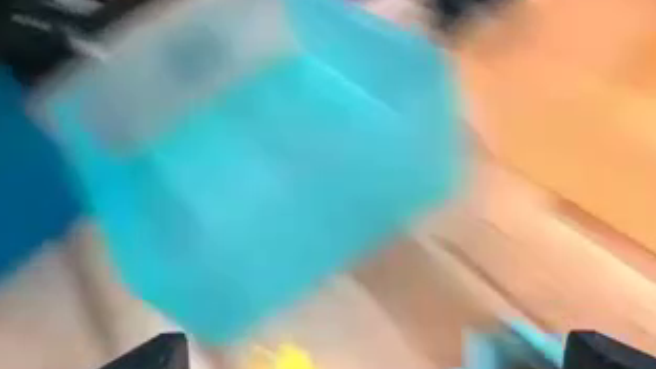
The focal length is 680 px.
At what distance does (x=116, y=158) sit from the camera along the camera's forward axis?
515 mm

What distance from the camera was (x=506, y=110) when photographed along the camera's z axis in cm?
36.7

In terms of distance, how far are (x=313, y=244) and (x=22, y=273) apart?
22.9cm

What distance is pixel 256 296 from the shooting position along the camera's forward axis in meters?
0.34

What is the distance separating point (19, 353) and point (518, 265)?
28.7 centimetres

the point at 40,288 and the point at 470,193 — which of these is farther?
the point at 40,288

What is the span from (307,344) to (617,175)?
0.17 m

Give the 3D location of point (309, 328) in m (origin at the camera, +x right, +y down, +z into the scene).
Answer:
(-0.009, 0.070, 0.327)

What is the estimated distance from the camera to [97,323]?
15.19 inches

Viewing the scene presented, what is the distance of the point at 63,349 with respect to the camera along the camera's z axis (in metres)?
0.38

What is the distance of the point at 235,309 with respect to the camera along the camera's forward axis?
1.094ft

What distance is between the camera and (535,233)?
32.0 cm

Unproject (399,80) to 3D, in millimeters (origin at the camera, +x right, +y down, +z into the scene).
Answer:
(41, -59, 402)

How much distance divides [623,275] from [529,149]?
0.312ft

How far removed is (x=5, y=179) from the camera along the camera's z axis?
1.417 feet

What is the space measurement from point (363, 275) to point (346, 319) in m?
0.03

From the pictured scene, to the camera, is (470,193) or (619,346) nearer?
(619,346)

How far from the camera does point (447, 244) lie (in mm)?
336

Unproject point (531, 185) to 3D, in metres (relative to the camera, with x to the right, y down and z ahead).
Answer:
(0.102, 0.001, 0.343)

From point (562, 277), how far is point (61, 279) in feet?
1.00

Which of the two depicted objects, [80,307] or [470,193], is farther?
[80,307]

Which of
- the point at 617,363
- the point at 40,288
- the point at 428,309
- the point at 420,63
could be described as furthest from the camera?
the point at 40,288

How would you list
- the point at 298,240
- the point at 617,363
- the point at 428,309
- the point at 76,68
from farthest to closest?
the point at 76,68 > the point at 298,240 > the point at 428,309 > the point at 617,363
